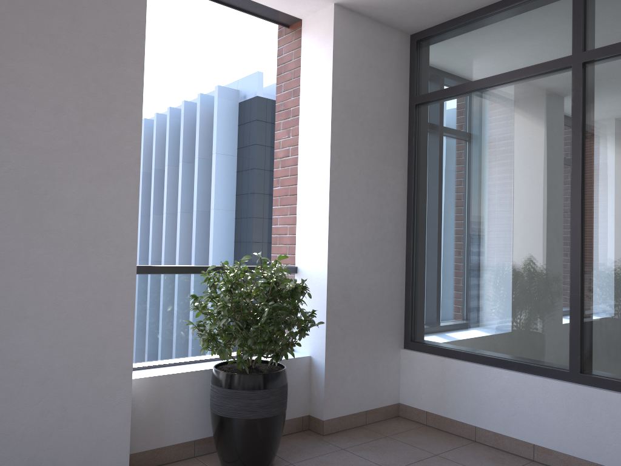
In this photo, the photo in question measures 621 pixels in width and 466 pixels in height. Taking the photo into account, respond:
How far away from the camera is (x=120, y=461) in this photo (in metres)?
2.70

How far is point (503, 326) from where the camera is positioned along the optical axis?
3.46m

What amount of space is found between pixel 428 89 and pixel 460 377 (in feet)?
6.83

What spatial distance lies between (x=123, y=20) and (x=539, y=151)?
98.7 inches

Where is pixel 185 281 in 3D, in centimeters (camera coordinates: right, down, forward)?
(-77, 30, 331)

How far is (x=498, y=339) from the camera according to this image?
349cm

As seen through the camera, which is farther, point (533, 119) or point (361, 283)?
point (361, 283)

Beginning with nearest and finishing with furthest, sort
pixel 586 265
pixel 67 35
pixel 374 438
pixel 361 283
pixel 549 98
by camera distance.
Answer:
pixel 67 35 < pixel 586 265 < pixel 549 98 < pixel 374 438 < pixel 361 283

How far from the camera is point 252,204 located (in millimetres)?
63729

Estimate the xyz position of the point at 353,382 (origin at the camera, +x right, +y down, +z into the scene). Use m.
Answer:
(0.30, 1.04, 3.73)

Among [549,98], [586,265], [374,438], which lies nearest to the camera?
[586,265]

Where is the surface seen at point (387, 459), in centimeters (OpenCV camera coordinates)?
(46, 133, 317)

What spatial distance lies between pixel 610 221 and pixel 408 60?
193 centimetres

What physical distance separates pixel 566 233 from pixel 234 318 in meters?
1.99

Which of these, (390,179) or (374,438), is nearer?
(374,438)

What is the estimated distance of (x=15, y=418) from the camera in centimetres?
240

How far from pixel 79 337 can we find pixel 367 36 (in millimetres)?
2742

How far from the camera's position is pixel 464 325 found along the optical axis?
12.1ft

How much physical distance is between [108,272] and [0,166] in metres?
0.68

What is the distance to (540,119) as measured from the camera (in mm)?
3331

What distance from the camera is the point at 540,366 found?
10.6ft

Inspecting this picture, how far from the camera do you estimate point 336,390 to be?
3.63 metres

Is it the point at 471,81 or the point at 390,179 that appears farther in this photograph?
the point at 390,179
